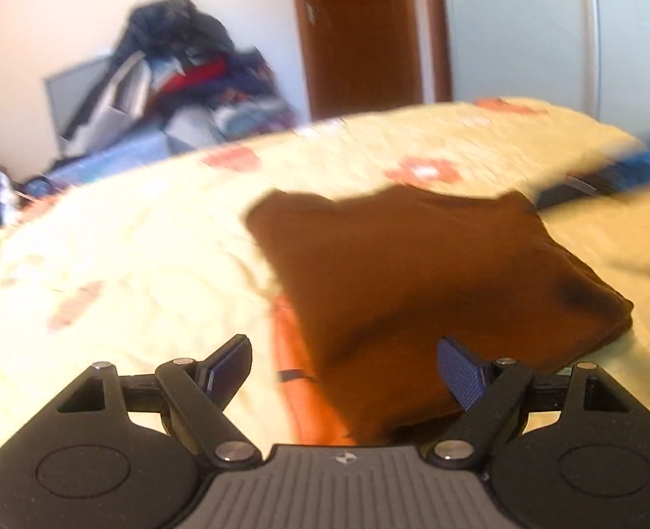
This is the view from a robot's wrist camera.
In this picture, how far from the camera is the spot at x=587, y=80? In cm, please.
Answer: 79.2
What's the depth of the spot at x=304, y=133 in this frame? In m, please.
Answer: 0.627
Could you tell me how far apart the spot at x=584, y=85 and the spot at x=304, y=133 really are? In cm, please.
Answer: 87.2
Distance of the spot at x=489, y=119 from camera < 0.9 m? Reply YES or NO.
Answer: YES
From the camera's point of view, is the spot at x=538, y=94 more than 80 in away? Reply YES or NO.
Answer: NO
